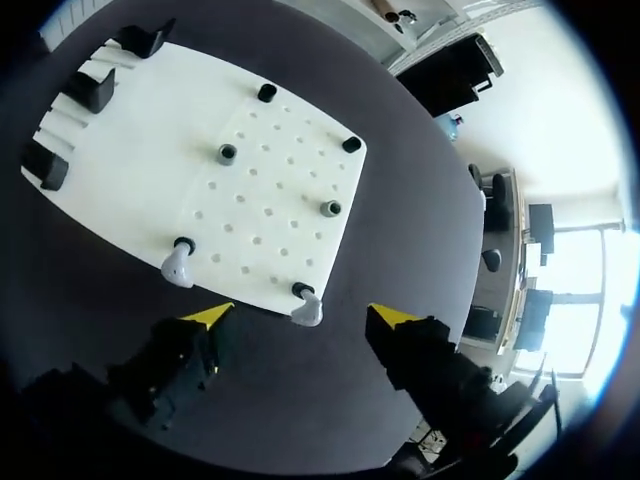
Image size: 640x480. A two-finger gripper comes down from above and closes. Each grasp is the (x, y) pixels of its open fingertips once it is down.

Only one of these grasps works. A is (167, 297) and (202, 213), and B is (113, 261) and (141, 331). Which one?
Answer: A

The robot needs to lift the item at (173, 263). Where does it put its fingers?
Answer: [[153, 257], [212, 259]]

